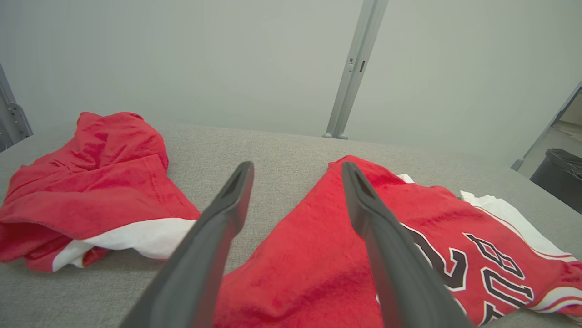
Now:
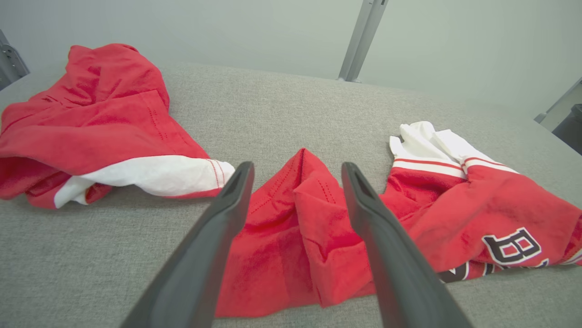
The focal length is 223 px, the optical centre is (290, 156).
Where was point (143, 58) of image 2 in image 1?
[147, 125]
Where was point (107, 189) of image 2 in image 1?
[104, 252]
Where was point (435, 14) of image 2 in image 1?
[407, 78]
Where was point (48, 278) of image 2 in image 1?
out of view
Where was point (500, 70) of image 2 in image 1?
[473, 123]
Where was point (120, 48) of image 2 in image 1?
[127, 117]
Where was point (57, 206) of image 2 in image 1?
[54, 269]
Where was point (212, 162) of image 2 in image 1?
hidden
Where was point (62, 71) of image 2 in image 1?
[70, 135]
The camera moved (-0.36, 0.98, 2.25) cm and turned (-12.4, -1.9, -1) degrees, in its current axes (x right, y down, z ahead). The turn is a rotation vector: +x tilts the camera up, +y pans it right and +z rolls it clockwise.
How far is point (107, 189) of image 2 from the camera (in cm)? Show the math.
Same point in image 1: (104, 252)
Lens distortion: too large to triangulate
Depth by eye ≈ 16.9 cm
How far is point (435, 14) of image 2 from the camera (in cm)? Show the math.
Same point in image 1: (407, 78)
Lens distortion: small
Corrected for the turn = (407, 78) rotated by (12.4, 1.9, 1) degrees = (432, 19)
Disparity in y = 19 − 14 = 5 px, too small to triangulate
Depth by eye ≈ 64.3 cm
